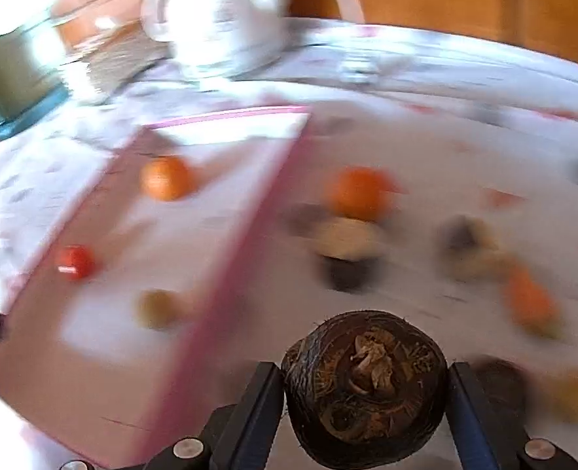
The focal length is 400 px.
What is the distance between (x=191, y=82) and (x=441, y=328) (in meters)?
0.48

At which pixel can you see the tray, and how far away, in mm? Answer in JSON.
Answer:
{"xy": [234, 279], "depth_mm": 234}

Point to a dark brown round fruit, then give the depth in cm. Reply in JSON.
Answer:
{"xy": [364, 399], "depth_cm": 9.6}

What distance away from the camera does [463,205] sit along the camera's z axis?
0.25m

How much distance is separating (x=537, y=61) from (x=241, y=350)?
39.0cm

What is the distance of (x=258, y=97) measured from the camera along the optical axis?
15.90 inches

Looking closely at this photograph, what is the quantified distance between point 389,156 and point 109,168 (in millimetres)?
256

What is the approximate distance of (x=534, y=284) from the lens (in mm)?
185

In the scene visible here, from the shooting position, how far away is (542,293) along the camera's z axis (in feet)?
0.58

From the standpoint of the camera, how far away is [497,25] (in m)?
0.36

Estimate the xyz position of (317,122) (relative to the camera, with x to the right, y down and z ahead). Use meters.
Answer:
(0.023, -0.103, 0.357)

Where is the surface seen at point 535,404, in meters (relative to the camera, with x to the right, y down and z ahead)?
(0.114, 0.081, 0.152)

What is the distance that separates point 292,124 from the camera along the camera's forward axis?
0.34m

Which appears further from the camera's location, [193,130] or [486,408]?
[193,130]

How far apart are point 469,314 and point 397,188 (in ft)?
0.36

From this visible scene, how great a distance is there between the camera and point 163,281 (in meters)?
0.26

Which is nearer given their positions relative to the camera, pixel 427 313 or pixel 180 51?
pixel 427 313

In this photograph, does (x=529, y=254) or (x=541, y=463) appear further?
(x=529, y=254)

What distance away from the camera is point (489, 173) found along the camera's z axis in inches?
10.42
